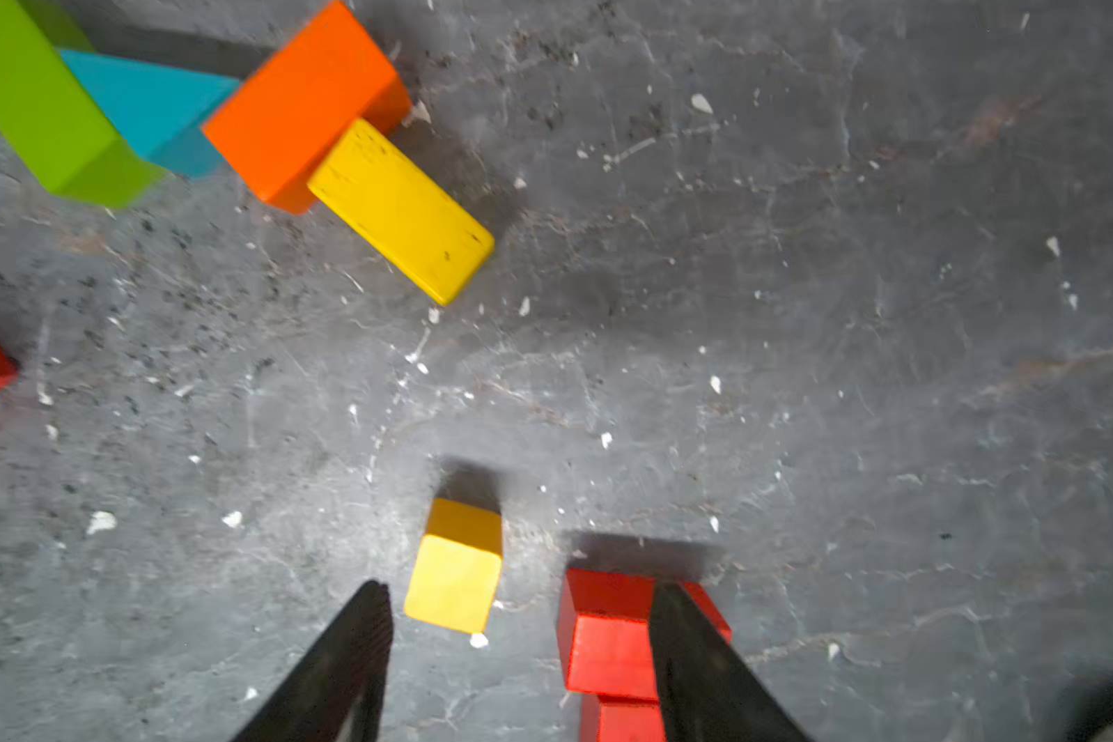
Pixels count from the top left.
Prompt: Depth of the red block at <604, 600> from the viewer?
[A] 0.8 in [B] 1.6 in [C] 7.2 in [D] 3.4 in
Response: C

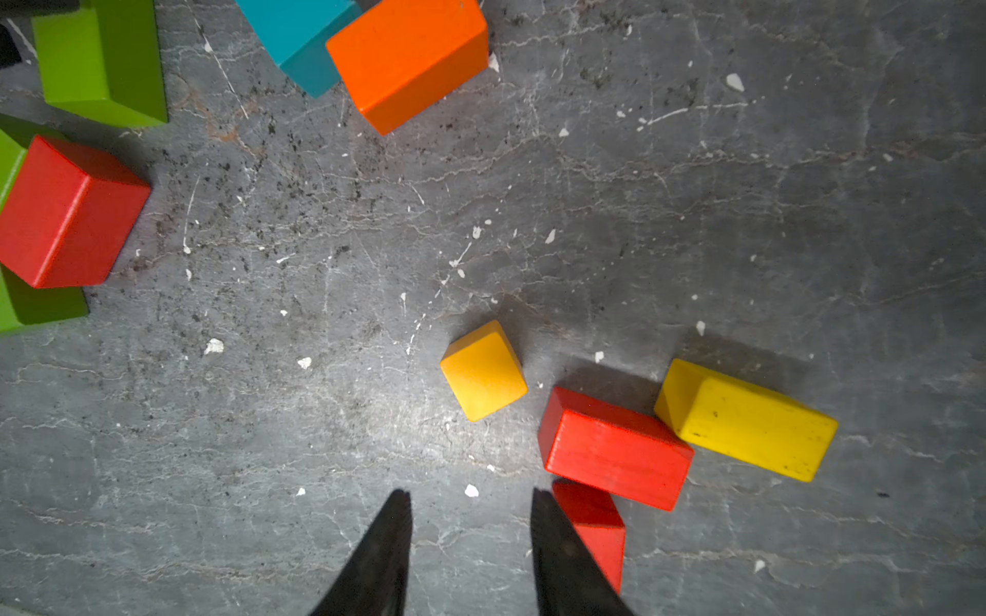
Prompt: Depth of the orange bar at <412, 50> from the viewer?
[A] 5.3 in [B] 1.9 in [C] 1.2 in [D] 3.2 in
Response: A

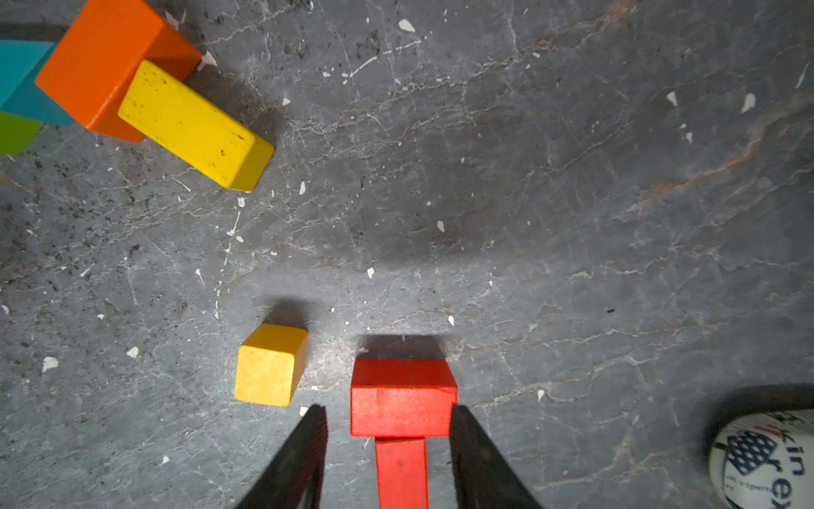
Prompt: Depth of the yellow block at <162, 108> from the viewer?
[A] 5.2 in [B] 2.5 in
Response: A

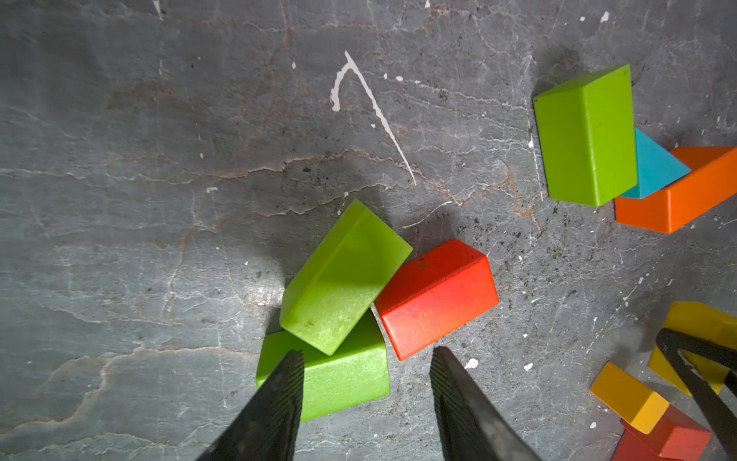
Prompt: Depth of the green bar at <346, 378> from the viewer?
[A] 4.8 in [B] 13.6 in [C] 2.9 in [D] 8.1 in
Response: A

